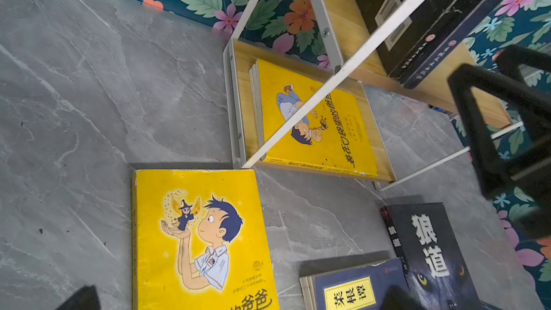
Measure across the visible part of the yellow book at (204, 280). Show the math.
Real span ≈ 14.6 cm
Endpoints: (134, 282), (273, 279)
Apparent span = sqrt((273 - 134)^2 + (282 - 279)^2) = 139 px
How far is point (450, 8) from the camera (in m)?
0.192
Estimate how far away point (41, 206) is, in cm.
26.8
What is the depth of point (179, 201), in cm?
31.8
